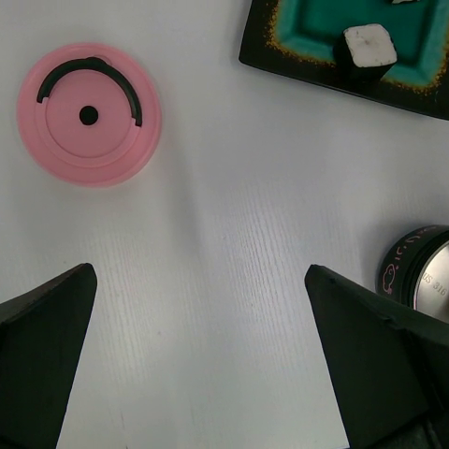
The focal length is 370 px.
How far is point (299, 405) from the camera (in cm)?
35.8
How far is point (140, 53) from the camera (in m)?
0.327
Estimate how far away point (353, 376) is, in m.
0.107
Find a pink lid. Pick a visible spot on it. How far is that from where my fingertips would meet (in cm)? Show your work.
Where the fingertips would meet: at (203, 275), depth ≈ 14.9 cm
Pink lid: at (89, 111), depth ≈ 31.2 cm
Ahead = object depth − fingertip depth = 31.2 − 14.9 = 16.3 cm
Right of the fingertips ≈ -10.0 cm
Down from the fingertips ≈ -11.9 cm
Total distance = √(ahead² + right² + down²) = √(16.3² + (-10.0)² + (-11.9)²) = 22.5 cm
